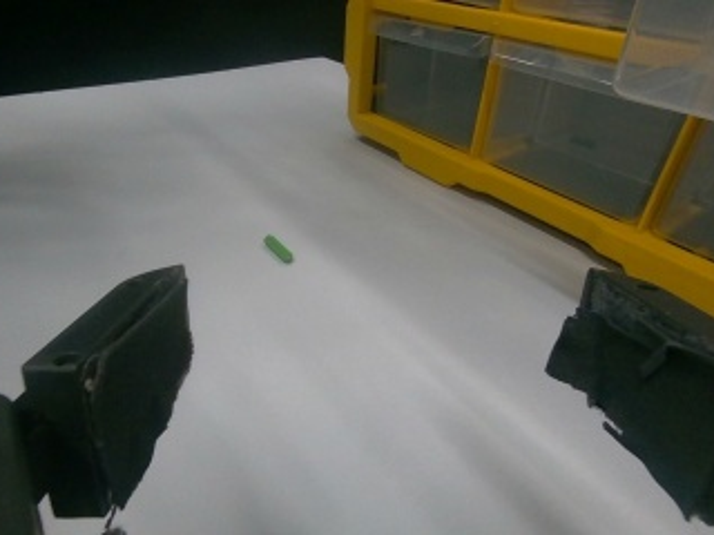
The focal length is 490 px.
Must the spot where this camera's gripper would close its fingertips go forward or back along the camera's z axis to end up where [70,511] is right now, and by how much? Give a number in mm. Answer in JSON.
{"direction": "back", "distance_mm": 45}

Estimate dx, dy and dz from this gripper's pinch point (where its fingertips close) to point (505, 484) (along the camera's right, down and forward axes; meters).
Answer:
(0.050, 0.071, 0.062)

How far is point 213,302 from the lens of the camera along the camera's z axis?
0.817 feet

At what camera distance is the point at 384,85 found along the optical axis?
407 mm

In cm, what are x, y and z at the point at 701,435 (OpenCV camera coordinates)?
(4.9, 2.4, 7.1)

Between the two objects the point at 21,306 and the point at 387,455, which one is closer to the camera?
the point at 387,455

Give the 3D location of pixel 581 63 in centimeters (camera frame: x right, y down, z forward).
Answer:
(12.0, -11.0, 26.6)

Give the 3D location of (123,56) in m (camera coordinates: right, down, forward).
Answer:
(-0.274, -0.247, 0.551)

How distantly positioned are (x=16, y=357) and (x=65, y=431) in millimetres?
189

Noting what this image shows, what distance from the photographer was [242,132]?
447 millimetres

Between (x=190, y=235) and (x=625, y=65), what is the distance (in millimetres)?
241

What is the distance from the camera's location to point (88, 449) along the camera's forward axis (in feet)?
0.210

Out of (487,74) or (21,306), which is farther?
(487,74)

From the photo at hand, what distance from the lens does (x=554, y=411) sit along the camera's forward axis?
20.3cm

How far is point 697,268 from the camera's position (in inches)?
9.94

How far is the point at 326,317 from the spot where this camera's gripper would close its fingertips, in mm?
133

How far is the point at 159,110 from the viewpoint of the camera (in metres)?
0.490

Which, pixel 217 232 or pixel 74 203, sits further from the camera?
pixel 74 203

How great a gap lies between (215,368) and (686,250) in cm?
24.8

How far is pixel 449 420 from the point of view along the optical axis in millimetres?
196

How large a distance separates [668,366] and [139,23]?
63.0 centimetres

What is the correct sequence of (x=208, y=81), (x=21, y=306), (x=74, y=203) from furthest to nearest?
1. (x=208, y=81)
2. (x=74, y=203)
3. (x=21, y=306)

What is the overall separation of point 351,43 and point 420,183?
0.138 metres

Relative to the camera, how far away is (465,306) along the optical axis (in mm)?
256

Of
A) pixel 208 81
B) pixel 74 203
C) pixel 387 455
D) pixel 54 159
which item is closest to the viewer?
pixel 387 455

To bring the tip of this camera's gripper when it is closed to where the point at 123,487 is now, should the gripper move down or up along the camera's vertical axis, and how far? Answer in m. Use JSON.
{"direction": "down", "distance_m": 0.027}

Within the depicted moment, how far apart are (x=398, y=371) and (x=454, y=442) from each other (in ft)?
0.132
